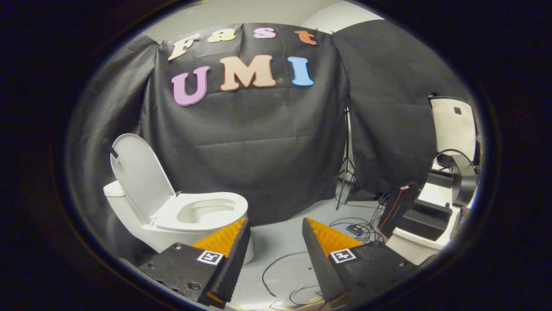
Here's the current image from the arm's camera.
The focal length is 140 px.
Point <240, 187> sits 799 millimetres from the camera.
The camera's distance to point <221, 160> comes out to 746 millimetres.
From the viewpoint of this photo, point <321, 98> is 804 millimetres away.
The distance from the camera to point <326, 64> is 753 millimetres.
The camera sees point <368, 95> at a depth of 692 millimetres.
Point <219, 187> sits 766 millimetres from the camera.
Seen from the camera, point <220, 102> lies at a depth of 691 millimetres.
